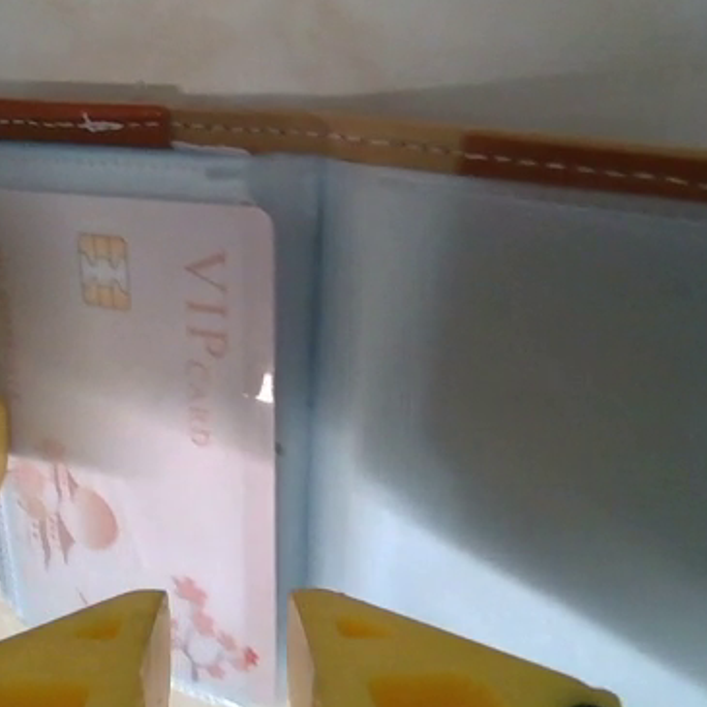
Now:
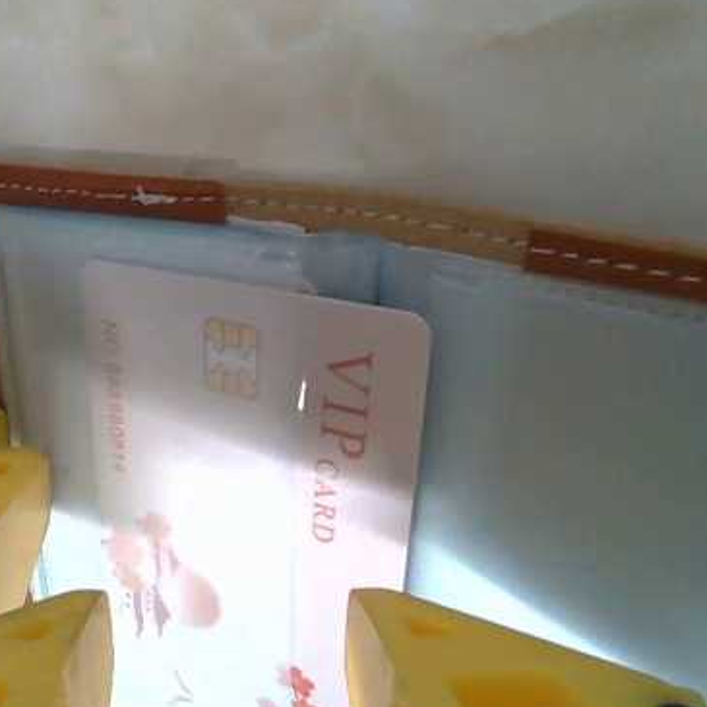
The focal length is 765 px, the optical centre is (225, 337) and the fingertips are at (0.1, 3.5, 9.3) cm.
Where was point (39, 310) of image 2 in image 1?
out of view
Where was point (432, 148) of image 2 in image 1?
[374, 65]
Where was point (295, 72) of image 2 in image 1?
out of view
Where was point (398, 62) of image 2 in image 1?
out of view
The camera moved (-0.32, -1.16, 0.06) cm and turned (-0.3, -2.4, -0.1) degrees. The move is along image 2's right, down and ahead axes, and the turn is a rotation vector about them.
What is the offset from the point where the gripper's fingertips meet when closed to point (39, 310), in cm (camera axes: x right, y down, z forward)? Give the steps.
Match in image 1: out of view, so can't triangulate
Depth ≈ 12.9 cm
Right of the camera = (x − centre x) × depth ÷ focal length = (39 − 225) × 12.9 ÷ 765 = -3.1 cm
Down from the camera = (y − centre y) × depth ÷ focal length = (310 − 337) × 12.9 ÷ 765 = -0.5 cm
Offset = (right, down, depth) − fingertips = (-3.1, -0.5, 12.9) − (0.1, 3.5, 9.3) = (-3.2, -4.0, 3.6) cm
If I closed now, would that point be between the fingertips? no
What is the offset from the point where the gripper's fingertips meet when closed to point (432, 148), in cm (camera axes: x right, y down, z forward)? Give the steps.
Match in image 1: (374, 65)
Lens distortion: small
With the camera's turn undone = (374, 65) rotated by (0.3, 2.4, 0.1) degrees = (408, 58)
Shift in y = 58 − 148 = -90 px
Pixels from centre = 58 − 337 = -279 px
Depth = (focal length × move down − pixels from centre × move ahead) ÷ shift = (765 × (-1.16) − (-279) × 0.06) ÷ (-90) = (-887.4 − (-16.74)) ÷ (-90) = -870.66 ÷ (-90) = 9.7 cm
Right of the camera = (x − centre x) × depth ÷ focal length = (432 − 225) × 9.7 ÷ 765 = 2.6 cm
Down from the camera = (y − centre y) × depth ÷ focal length = (148 − 337) × 9.7 ÷ 765 = -2.4 cm
Offset = (right, down, depth) − fingertips = (2.6, -2.4, 9.7) − (0.1, 3.5, 9.3) = (2.5, -5.9, 0.4) cm
If I closed now, would that point be between the fingertips? no
